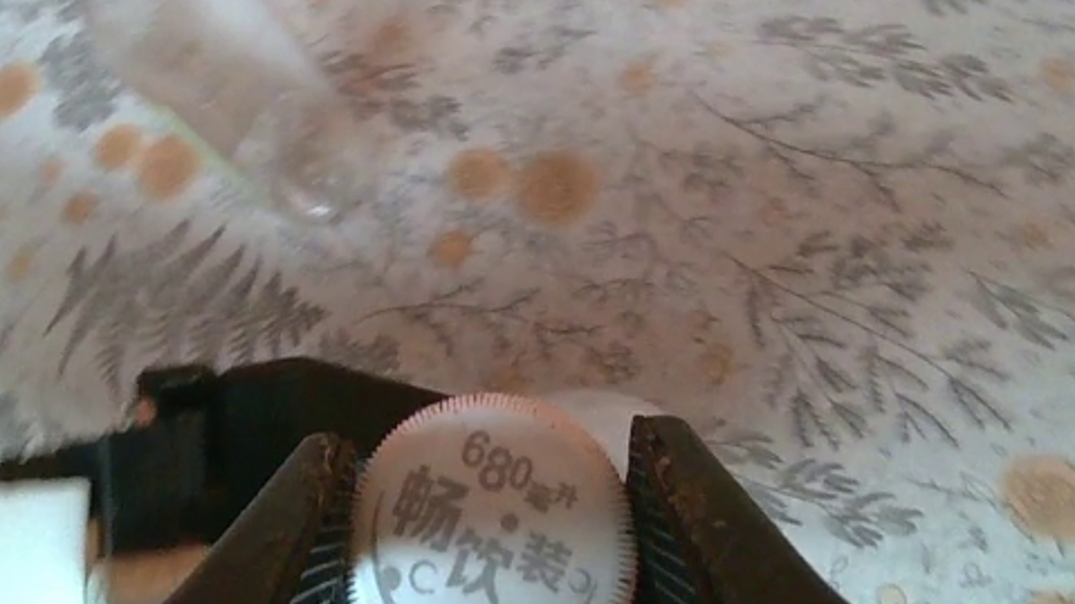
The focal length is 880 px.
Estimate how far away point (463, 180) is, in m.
0.420
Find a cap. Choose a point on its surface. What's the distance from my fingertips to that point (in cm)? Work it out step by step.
Where the fingertips would meet: at (486, 469), depth ≈ 9.6 cm
Cap: at (492, 544), depth ≈ 7.2 cm
Forward = object depth − fingertip depth = 7.2 − 9.6 = -2.4 cm
Right of the fingertips ≈ 0.0 cm
Down from the fingertips ≈ -0.2 cm
Total distance = √(forward² + right² + down²) = √((-2.4)² + 0.0² + (-0.2)²) = 2.4 cm
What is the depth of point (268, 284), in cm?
42.4
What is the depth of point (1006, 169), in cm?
35.2
